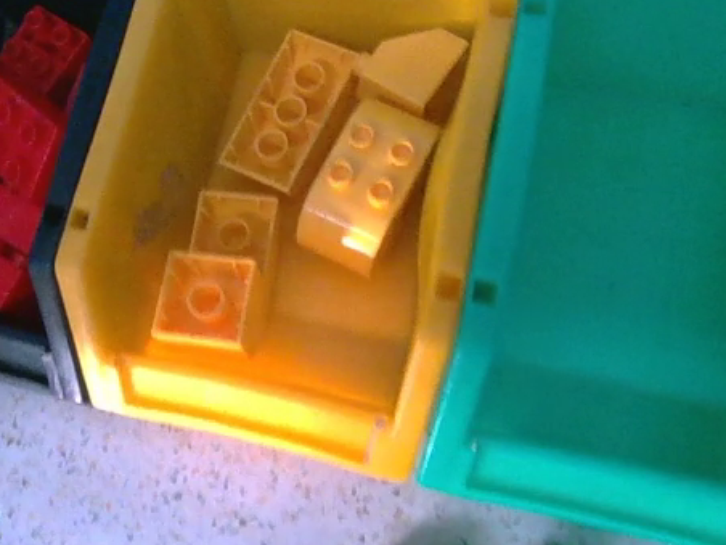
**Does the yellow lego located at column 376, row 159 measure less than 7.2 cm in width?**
yes

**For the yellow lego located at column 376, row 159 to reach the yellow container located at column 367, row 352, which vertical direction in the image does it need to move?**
down

